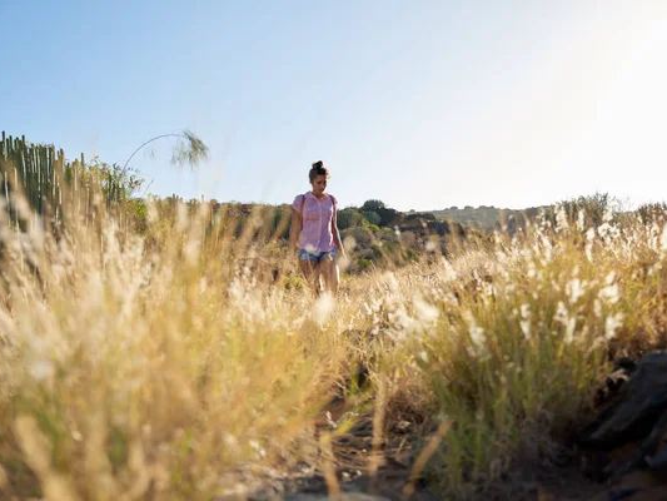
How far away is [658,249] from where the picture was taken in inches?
158

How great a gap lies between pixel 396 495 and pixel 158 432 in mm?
1143

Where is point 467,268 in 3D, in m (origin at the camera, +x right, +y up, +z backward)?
(1.84, -0.25, -7.67)

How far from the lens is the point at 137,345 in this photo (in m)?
1.95

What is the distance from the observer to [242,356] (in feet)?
9.50

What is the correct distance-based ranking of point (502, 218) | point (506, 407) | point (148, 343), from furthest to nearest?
point (502, 218), point (506, 407), point (148, 343)

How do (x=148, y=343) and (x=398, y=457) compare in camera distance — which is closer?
(x=148, y=343)

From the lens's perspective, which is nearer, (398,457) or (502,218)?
(398,457)

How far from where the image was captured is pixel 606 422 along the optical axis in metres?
2.49

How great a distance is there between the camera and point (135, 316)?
2328mm

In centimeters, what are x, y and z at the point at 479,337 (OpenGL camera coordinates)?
(64, -38, -244)

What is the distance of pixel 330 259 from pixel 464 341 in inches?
134

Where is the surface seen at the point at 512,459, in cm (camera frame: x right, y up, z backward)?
(79, -92, -247)

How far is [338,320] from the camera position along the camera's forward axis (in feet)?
15.6

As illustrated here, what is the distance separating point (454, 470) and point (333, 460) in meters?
0.65

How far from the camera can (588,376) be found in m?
2.58

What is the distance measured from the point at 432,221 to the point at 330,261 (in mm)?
18976

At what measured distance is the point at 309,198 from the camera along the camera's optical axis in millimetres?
6243

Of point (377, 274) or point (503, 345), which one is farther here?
point (377, 274)

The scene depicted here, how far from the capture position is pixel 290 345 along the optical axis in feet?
10.8

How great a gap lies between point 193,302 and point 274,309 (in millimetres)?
1132

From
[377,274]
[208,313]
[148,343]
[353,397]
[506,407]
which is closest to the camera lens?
[148,343]

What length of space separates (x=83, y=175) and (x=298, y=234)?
9.35 feet
